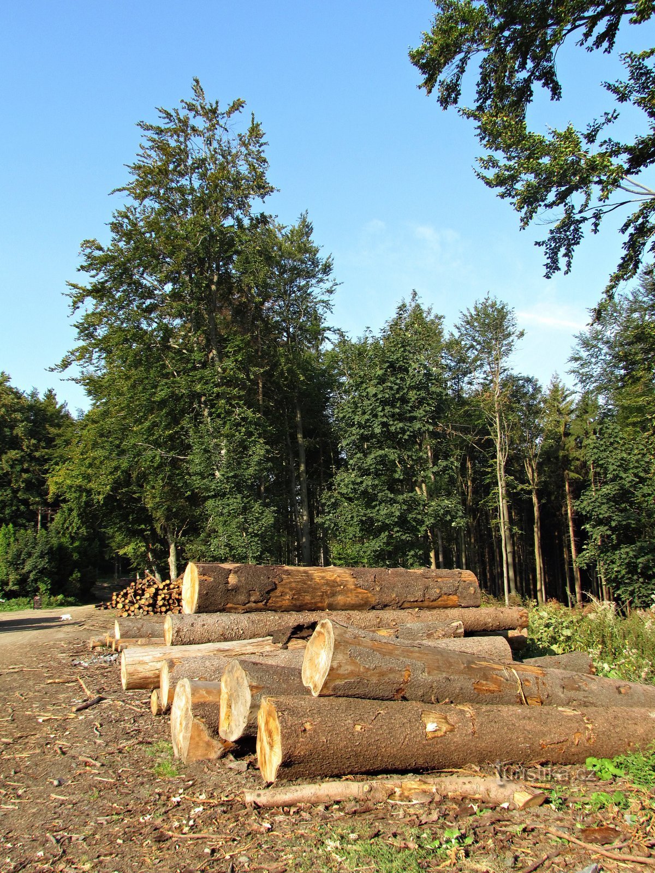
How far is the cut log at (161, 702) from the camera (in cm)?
694.1
